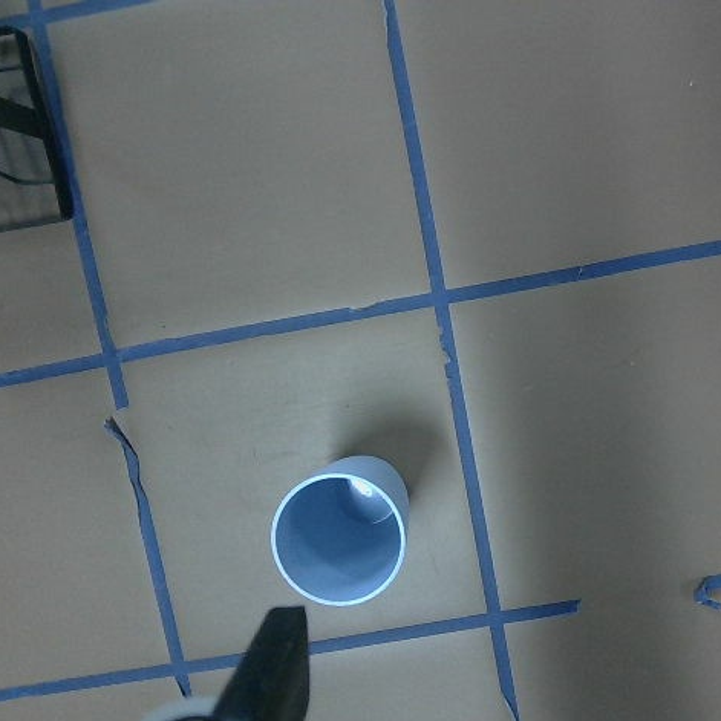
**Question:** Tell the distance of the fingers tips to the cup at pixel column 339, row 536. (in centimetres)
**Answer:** About 35.1 centimetres.

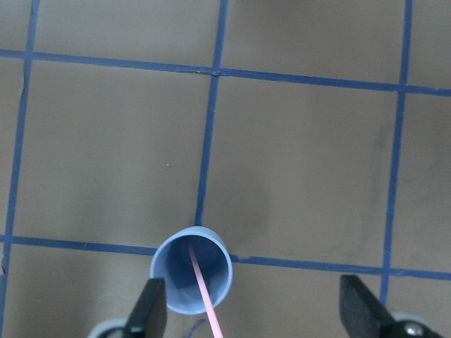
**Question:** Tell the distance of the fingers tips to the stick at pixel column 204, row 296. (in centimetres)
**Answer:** About 17.8 centimetres.

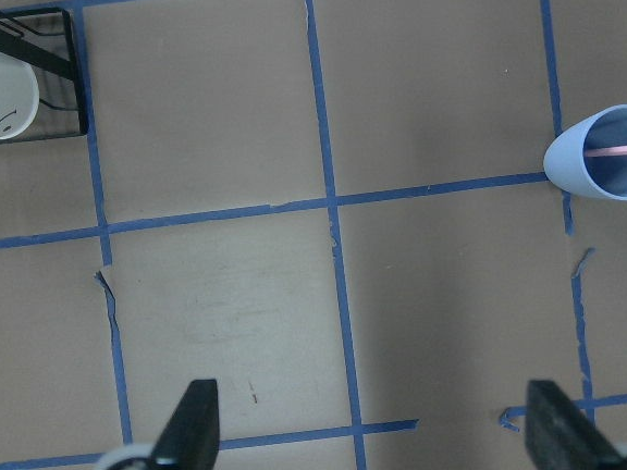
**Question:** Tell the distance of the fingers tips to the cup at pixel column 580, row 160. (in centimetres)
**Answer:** About 34.0 centimetres.

